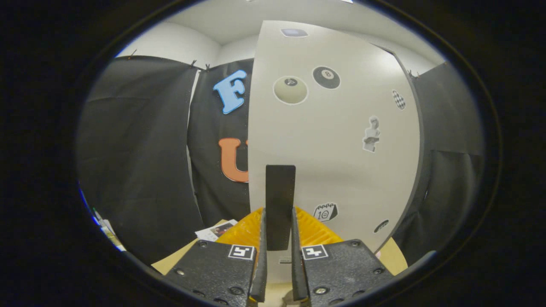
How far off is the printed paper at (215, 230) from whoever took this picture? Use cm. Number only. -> 67.5
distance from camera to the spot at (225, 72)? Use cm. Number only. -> 89.7
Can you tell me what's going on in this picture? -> A gripper with black jaws is holding a dark, flat piece in front of a large white panel dotted with stickers, with dark curtains and big blue and orange letters behind it.
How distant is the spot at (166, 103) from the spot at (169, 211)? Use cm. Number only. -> 96.1
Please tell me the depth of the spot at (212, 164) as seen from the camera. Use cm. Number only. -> 95.3
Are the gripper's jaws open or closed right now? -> They look nearly closed, gripping a dark upright piece between them.
